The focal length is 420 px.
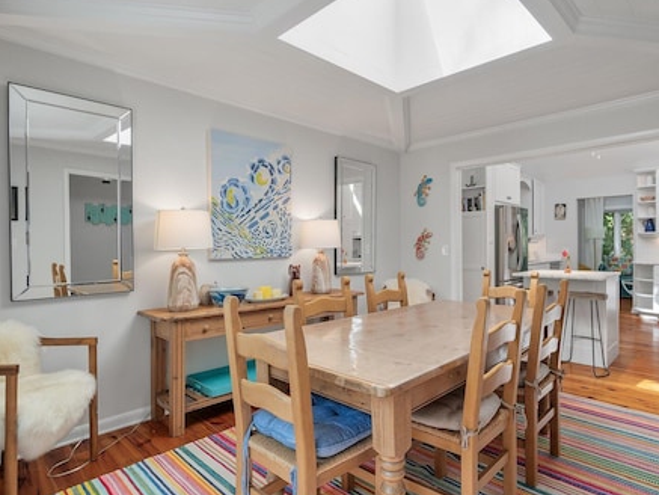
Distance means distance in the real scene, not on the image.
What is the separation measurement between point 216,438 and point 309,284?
163 centimetres

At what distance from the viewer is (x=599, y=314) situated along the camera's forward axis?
3734 millimetres

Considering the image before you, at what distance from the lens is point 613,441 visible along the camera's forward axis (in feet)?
7.69

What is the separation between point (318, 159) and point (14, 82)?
2.28 meters

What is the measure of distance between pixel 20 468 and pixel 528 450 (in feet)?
8.65

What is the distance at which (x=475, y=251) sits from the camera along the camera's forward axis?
15.9 ft

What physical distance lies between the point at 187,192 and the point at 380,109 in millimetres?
1849

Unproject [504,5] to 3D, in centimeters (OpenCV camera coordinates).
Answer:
(116, -159, 271)

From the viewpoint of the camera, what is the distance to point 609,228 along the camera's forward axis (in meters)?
7.48

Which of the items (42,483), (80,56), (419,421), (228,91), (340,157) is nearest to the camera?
(419,421)

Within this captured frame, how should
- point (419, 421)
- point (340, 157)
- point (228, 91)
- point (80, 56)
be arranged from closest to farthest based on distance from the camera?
1. point (419, 421)
2. point (80, 56)
3. point (228, 91)
4. point (340, 157)

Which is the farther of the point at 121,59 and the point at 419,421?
the point at 121,59

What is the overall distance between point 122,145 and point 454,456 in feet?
9.21

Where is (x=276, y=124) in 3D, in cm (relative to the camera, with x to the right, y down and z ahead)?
(-44, -107, 378)

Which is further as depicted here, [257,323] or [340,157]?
[340,157]

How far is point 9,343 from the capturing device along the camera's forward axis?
7.74ft

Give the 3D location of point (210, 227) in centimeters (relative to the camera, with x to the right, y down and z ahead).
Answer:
(-82, -14, 308)

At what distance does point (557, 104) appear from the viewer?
3.44 meters

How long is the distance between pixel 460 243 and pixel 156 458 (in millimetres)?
3358

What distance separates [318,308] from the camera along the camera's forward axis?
225cm

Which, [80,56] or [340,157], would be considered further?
[340,157]

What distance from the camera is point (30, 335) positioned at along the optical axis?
243cm

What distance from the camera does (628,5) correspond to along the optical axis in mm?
2060
